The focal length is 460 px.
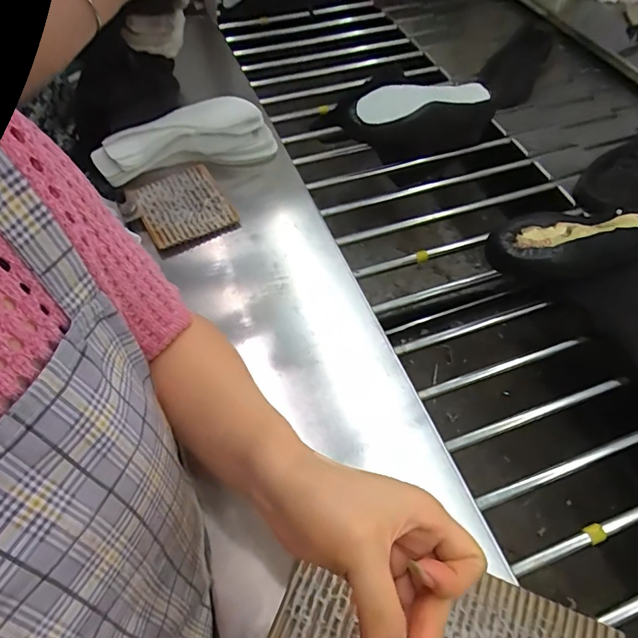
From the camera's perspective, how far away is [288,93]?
878mm

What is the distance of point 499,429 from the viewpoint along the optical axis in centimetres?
51.8

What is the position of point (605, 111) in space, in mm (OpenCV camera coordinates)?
(525, -380, 838)

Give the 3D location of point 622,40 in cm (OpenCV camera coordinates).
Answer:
(60.7, -55.7, 91.4)

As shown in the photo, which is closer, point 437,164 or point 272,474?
point 272,474

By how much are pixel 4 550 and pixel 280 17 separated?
1.109m

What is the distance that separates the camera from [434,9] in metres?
1.002

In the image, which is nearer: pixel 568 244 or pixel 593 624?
pixel 593 624

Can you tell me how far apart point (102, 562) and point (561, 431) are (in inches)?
22.94

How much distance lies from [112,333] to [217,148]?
1.529 feet

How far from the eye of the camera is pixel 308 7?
1.021 m

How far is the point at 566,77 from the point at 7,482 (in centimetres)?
111.0

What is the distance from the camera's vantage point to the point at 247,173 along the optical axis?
68.2 cm

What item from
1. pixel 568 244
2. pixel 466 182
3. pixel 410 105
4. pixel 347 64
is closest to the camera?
pixel 568 244

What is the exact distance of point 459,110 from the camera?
719mm

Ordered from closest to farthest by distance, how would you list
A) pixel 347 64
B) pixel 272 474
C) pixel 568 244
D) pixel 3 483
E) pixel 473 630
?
pixel 3 483, pixel 272 474, pixel 473 630, pixel 568 244, pixel 347 64

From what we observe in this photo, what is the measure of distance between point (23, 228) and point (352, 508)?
20.9 centimetres

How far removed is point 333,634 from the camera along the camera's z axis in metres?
0.359

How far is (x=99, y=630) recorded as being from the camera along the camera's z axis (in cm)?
24.1

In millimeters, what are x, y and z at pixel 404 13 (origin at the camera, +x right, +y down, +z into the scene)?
(183, -655, 983)

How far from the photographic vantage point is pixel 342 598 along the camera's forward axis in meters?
0.372

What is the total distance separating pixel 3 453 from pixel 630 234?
676 millimetres
